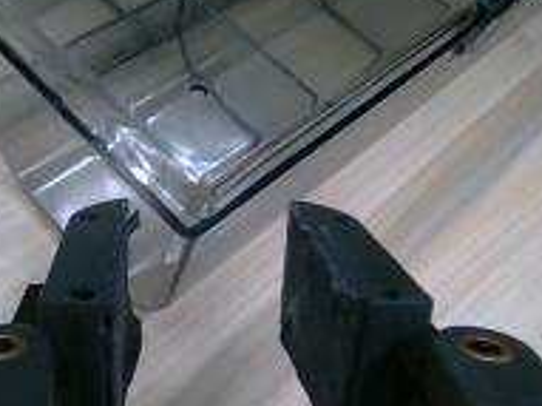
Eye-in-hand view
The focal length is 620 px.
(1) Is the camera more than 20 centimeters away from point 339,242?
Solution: Nope
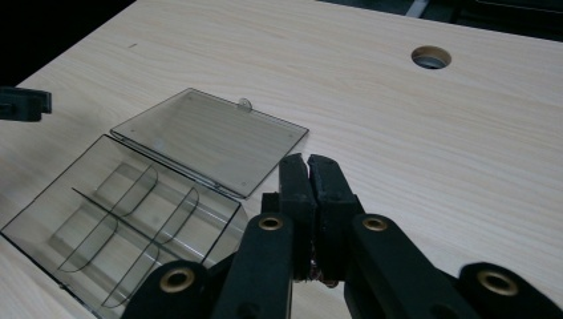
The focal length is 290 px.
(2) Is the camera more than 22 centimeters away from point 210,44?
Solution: Yep
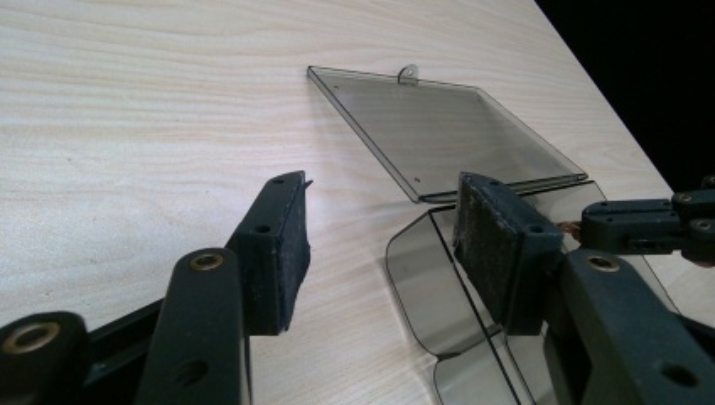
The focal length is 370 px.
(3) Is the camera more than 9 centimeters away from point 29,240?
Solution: Yep
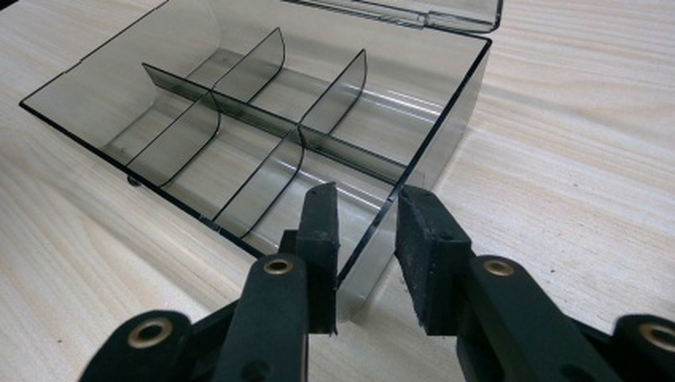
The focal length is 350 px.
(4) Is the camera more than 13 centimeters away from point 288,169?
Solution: Yep
